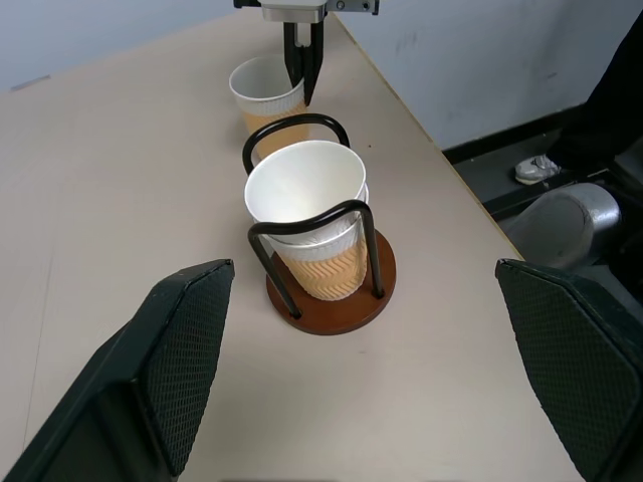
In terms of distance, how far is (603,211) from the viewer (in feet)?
1.408

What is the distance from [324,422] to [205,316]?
20.5cm

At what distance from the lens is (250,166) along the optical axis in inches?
10.22

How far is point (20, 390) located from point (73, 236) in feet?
0.489

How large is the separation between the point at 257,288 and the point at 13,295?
239mm

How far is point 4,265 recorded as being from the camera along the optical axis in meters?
0.386

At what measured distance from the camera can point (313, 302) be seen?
301 millimetres

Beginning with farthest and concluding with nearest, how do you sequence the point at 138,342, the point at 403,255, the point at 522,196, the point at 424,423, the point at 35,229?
the point at 522,196, the point at 35,229, the point at 403,255, the point at 424,423, the point at 138,342

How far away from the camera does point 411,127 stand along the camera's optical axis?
0.404 metres

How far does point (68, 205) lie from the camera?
0.419 meters

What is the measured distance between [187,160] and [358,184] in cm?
25.8

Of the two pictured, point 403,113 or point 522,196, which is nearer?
point 403,113

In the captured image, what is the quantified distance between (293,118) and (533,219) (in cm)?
35.3

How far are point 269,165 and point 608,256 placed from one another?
1.289ft

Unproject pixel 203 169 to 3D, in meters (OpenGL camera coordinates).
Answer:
(-0.123, 0.076, -0.412)

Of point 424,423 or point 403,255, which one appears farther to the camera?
point 403,255

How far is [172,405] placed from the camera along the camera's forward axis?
0.068 m

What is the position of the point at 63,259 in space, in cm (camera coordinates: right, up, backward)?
(-24.8, -1.7, -37.7)

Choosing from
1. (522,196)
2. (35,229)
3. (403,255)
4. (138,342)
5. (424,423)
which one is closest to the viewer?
(138,342)

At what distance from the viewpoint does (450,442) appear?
241mm

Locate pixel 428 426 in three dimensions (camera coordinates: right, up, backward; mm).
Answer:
(67, -117, -249)

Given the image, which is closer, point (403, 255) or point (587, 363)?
point (587, 363)

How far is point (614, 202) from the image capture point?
432 mm
